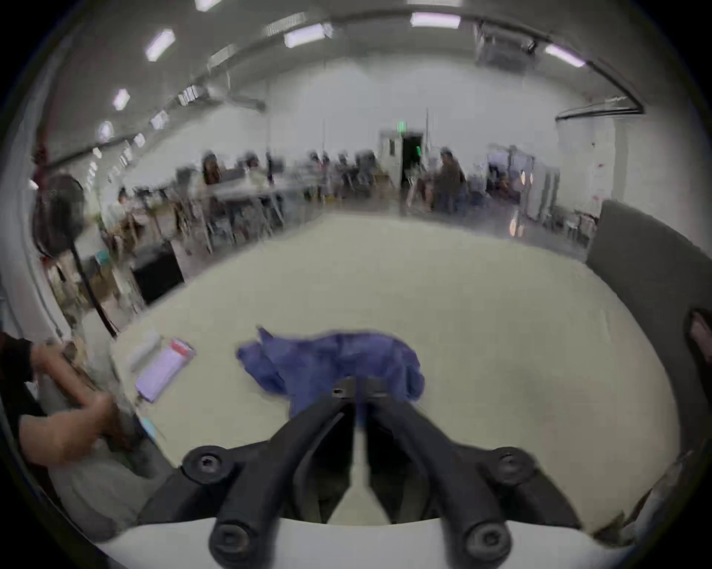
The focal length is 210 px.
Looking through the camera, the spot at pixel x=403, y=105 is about 491 centimeters away.
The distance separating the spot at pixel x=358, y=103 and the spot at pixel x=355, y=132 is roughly 104 centimeters.
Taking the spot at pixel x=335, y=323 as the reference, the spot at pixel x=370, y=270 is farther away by 20 centimeters.
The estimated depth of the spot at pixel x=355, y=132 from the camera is 579 centimeters.
